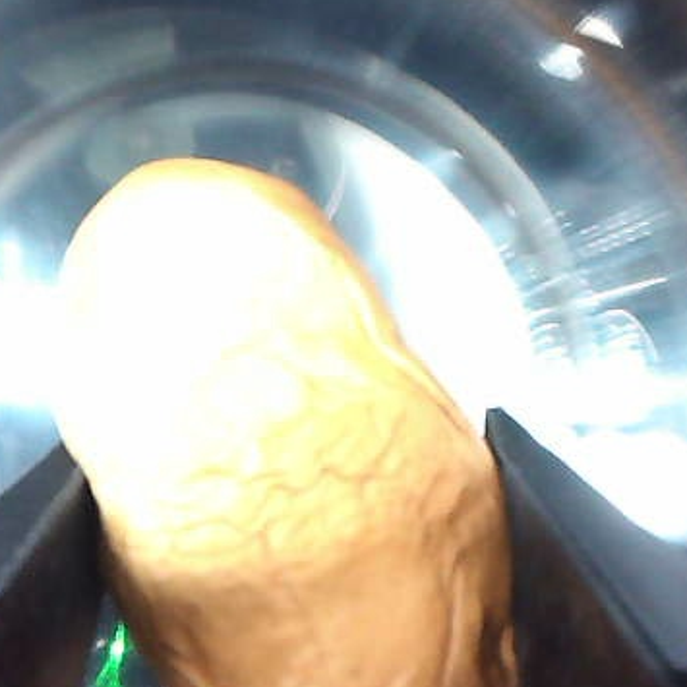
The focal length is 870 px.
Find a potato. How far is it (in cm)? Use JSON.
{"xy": [297, 496], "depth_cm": 9.1}
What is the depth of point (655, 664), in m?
0.070
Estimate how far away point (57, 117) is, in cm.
17.3
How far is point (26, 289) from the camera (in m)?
0.167
